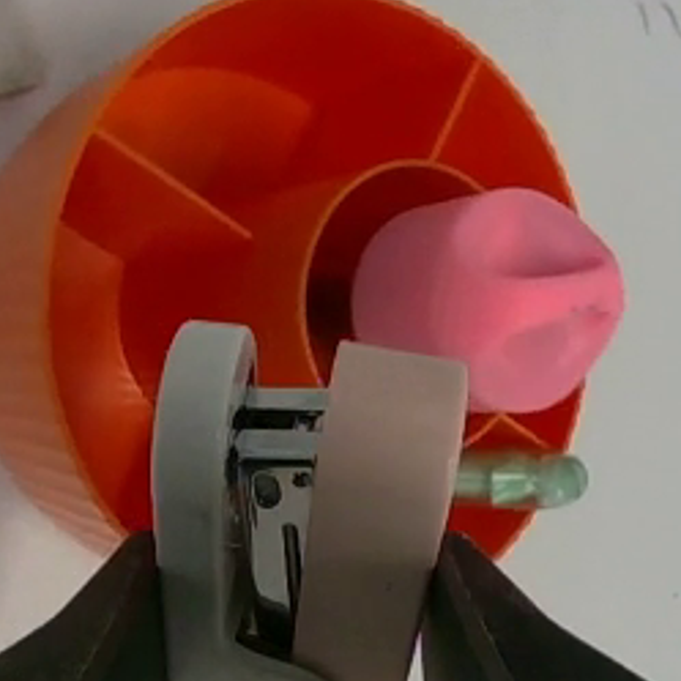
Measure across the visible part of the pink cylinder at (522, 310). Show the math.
Physical size ≈ 4.8 cm
Endpoints: (386, 224), (598, 358)
Size in the image = √((598 - 386)² + (358 - 224)²) = 251 px
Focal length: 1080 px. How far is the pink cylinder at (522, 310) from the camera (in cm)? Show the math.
Distance from the camera = focal length · physical size / size in the image = 1080 · 4.8 / 251 = 20.7 cm
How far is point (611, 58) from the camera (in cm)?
41.8
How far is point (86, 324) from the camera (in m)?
0.283
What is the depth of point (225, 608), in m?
0.129
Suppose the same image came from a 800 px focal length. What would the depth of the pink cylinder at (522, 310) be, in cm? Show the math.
Distance from the camera = focal length · physical size / size in the image = 800 · 4.8 / 251 = 15.3 cm
